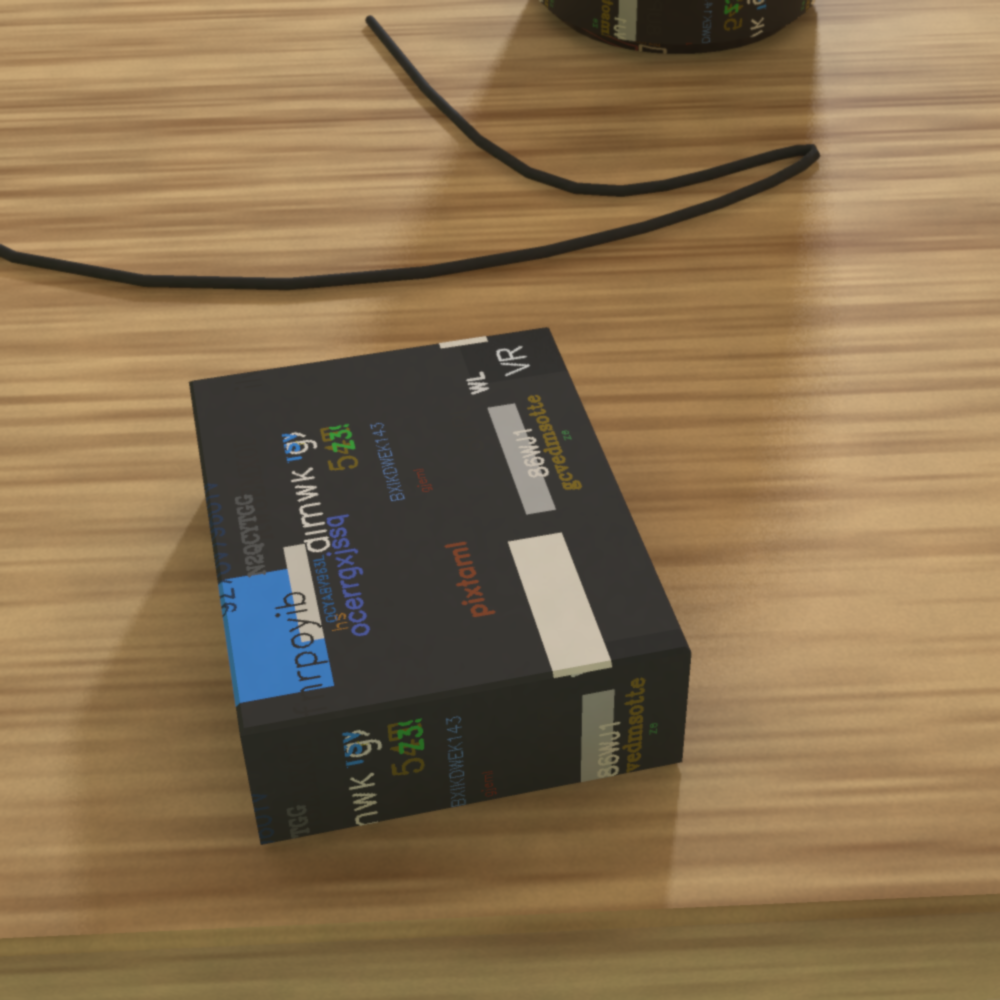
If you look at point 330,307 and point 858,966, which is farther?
point 330,307

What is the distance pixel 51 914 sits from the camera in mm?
262

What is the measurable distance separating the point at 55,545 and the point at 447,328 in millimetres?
106

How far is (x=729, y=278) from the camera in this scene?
39.5cm

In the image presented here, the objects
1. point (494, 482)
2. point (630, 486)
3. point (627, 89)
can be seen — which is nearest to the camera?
point (494, 482)

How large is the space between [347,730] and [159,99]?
10.67 inches

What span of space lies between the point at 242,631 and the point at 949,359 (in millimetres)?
183

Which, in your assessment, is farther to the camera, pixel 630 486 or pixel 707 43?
pixel 707 43

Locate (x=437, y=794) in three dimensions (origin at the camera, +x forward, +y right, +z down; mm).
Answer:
(272, -10, 49)

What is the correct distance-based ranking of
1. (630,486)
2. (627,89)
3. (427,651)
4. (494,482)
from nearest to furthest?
(427,651) → (494,482) → (630,486) → (627,89)

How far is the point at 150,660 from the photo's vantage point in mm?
303

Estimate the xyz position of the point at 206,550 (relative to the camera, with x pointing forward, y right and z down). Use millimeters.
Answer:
(326, -59, 10)

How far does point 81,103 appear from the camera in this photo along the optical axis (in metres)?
0.468

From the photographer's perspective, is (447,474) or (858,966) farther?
(447,474)

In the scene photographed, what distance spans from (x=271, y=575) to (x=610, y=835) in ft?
0.236

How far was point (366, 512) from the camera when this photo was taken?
0.289 meters

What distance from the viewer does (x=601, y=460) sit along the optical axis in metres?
0.299

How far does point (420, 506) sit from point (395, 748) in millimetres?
48

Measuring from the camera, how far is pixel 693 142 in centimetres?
44.5

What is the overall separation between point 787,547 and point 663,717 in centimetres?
6.4

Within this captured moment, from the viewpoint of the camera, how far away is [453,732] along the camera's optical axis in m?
0.263

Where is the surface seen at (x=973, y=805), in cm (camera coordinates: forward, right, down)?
(27.5, 8.0, 5.1)

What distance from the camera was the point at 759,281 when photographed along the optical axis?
0.393 m
